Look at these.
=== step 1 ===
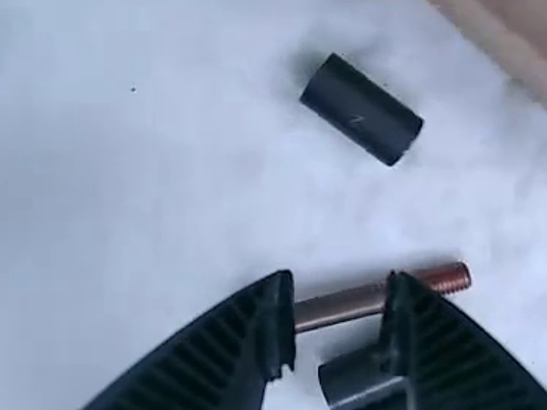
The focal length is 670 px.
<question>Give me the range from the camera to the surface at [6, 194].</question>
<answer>0.214 m</answer>
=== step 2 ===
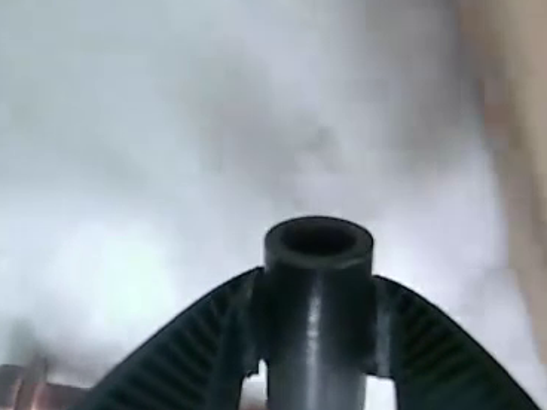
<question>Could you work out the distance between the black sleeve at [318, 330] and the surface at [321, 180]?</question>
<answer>0.036 m</answer>
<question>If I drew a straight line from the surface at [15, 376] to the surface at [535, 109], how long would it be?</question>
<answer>0.120 m</answer>
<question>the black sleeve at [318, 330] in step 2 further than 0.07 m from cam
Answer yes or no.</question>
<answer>Yes</answer>
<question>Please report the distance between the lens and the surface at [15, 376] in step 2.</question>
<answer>0.145 m</answer>
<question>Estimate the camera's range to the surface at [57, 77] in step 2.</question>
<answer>0.131 m</answer>
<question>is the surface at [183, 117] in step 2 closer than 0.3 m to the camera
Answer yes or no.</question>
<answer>Yes</answer>
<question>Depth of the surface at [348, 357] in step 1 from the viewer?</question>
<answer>0.211 m</answer>
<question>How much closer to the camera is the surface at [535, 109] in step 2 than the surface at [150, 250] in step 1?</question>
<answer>0.085 m</answer>
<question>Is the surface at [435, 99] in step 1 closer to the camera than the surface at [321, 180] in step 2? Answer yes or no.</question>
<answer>No</answer>
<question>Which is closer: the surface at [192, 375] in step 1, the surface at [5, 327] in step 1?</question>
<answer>The surface at [192, 375] in step 1</answer>
